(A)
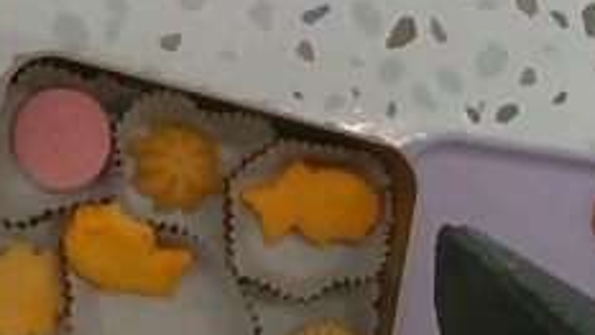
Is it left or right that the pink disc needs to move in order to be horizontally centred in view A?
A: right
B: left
A
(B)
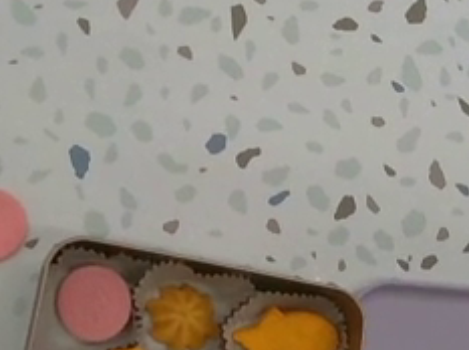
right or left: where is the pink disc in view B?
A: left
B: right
A
